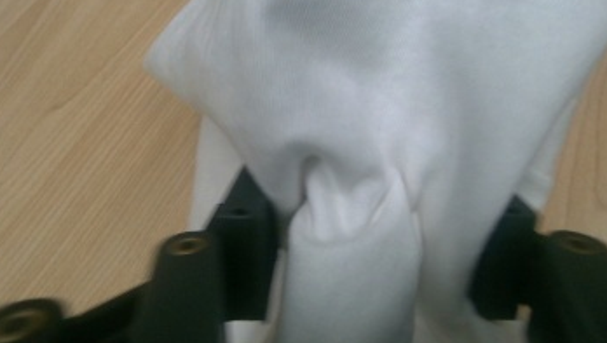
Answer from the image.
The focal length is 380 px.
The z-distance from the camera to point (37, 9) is 8.0 inches.
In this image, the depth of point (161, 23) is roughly 7.4 inches.
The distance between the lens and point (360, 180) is 3.1 inches.
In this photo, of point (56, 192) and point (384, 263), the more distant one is point (56, 192).
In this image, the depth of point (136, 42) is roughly 7.3 inches.
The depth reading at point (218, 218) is 2.9 inches.
